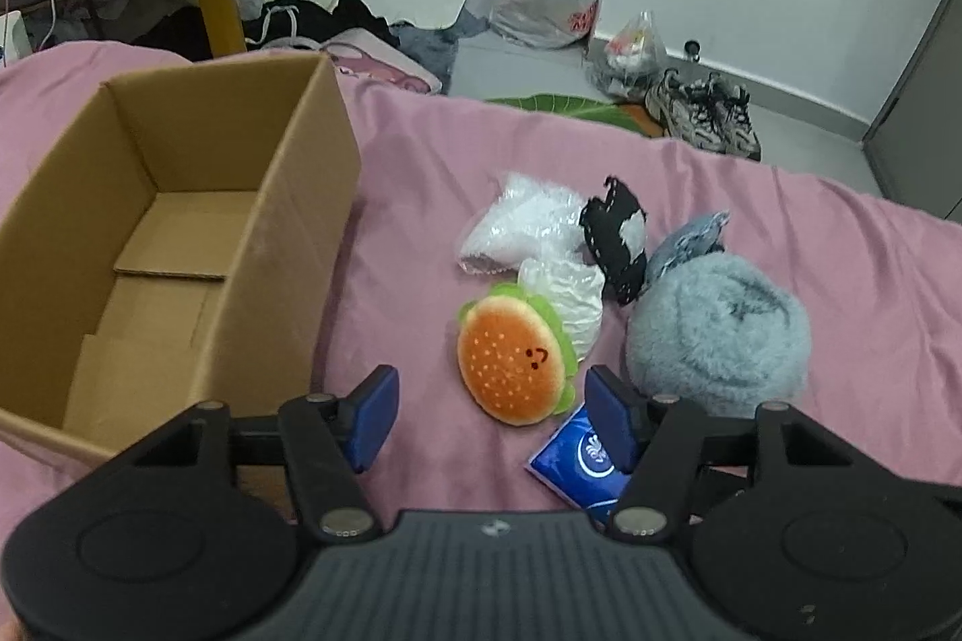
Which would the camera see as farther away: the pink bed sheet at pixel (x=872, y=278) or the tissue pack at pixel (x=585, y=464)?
The pink bed sheet
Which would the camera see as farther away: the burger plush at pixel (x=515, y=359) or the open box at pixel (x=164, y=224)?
The open box
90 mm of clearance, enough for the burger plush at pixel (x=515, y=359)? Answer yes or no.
Yes
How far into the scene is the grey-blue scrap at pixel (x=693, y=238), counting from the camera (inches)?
9 in
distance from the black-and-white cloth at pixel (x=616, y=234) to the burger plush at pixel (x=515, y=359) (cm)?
8 cm
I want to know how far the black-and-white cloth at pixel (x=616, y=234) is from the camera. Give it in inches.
10 in
